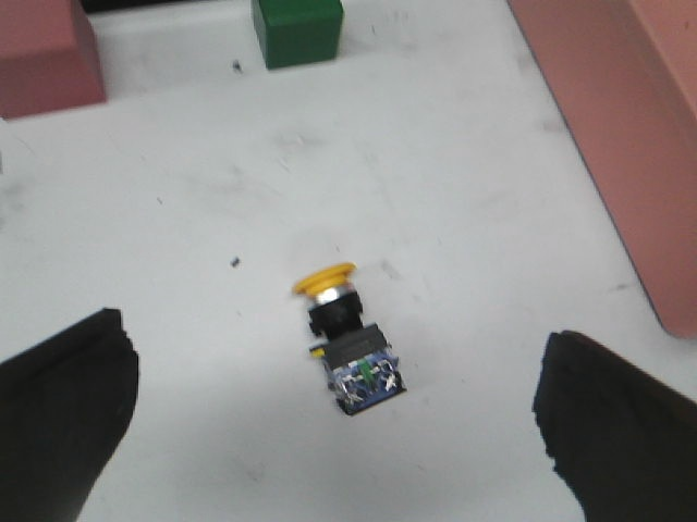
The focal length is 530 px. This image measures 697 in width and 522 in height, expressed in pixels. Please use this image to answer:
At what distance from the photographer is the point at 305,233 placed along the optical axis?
32.1 cm

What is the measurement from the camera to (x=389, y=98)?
35.8cm

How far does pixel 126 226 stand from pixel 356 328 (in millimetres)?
146

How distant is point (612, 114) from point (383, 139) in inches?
5.45

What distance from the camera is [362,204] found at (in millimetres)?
331

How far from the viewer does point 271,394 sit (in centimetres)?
29.0

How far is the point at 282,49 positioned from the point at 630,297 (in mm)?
263

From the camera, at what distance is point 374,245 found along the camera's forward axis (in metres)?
0.324

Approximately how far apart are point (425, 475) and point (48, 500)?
247 mm

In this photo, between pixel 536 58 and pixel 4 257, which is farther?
pixel 536 58

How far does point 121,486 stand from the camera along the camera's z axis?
10.59 inches

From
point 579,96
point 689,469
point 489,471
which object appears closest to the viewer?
point 689,469

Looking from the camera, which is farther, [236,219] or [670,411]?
[236,219]

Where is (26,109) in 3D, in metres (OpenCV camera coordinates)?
(-0.185, -0.073, 0.309)

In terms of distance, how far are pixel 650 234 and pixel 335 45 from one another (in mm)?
223

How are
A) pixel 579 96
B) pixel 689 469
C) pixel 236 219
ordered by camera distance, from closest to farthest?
pixel 689 469 → pixel 236 219 → pixel 579 96

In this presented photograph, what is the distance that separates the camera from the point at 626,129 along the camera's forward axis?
0.317 meters

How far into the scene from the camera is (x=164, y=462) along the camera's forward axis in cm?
27.5

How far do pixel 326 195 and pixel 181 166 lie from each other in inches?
3.53

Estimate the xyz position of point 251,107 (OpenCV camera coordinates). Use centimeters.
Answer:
(-6.3, -8.4, 34.5)

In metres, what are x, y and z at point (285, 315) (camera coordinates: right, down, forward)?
(-0.036, 0.045, 0.304)

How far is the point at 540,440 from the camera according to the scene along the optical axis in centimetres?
29.7

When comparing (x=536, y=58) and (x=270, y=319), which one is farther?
(x=536, y=58)
